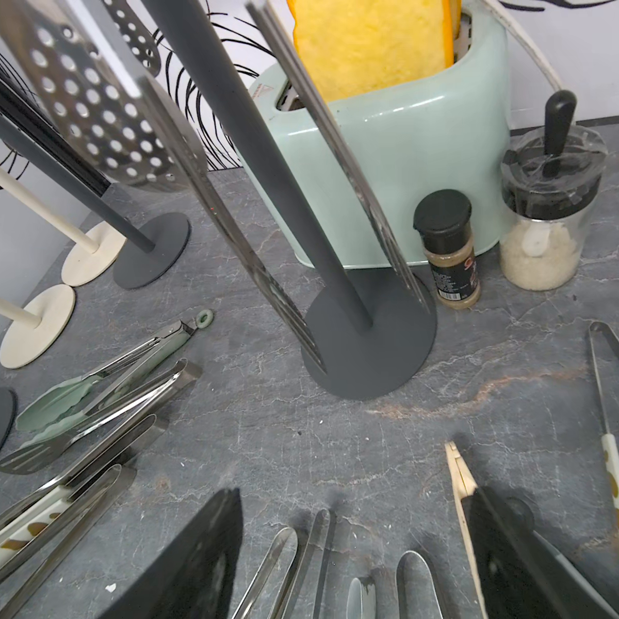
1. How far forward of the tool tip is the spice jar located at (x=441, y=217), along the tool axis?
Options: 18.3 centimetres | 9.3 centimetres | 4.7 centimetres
18.3 centimetres
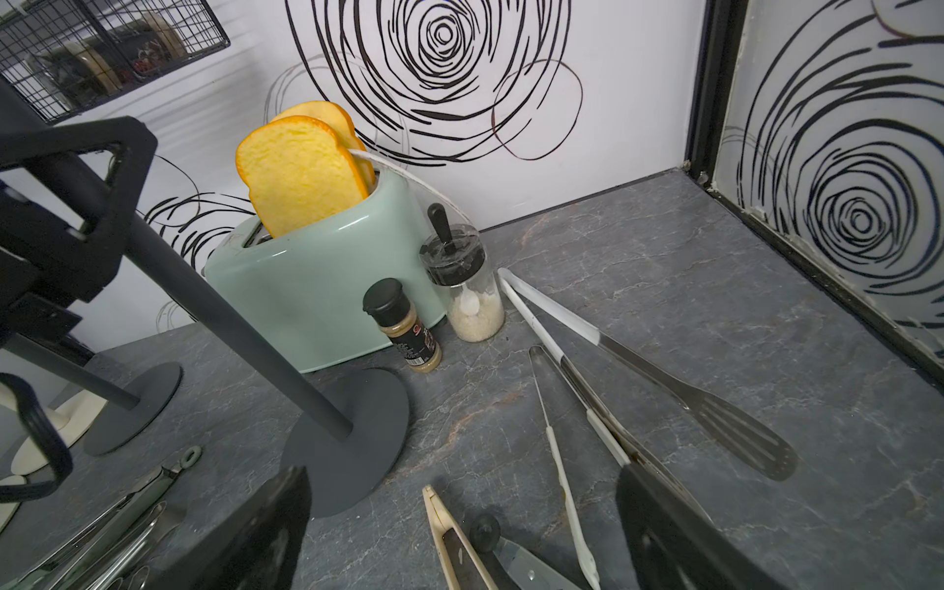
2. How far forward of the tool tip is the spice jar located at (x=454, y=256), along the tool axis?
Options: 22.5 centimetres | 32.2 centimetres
22.5 centimetres
